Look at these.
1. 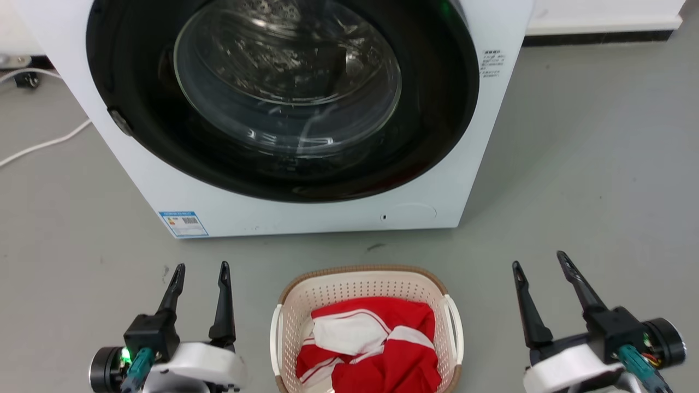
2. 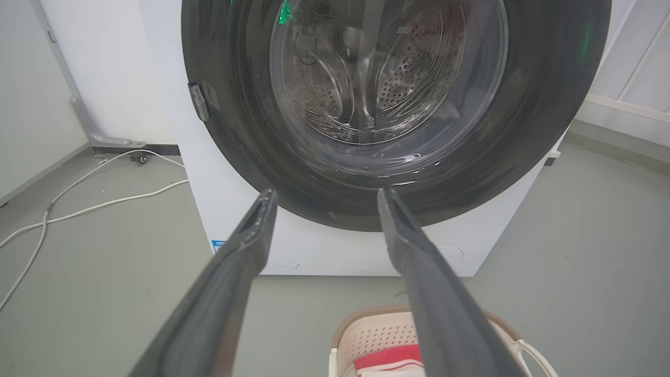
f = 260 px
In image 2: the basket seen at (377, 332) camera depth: 17.7 inches
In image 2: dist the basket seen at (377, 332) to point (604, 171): 53.7 inches
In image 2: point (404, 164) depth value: 17.0 inches
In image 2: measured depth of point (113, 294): 23.1 inches
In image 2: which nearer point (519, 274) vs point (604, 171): point (519, 274)
